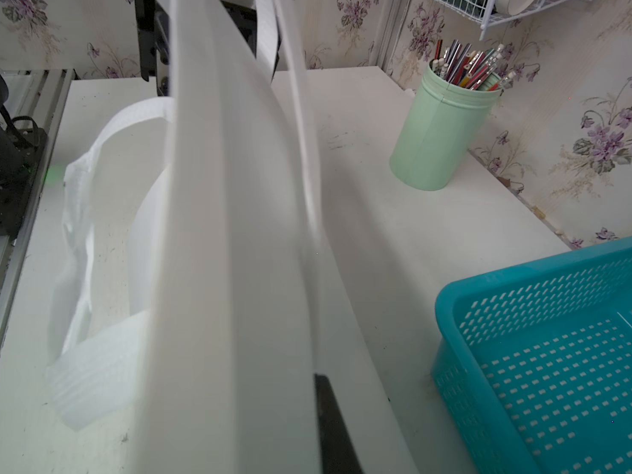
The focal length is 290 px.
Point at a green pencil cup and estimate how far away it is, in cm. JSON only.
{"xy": [449, 110], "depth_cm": 38.0}
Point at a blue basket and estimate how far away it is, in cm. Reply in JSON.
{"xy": [571, 371], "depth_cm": 31.2}
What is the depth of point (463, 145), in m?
0.422
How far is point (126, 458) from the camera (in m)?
0.230
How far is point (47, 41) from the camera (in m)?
0.547
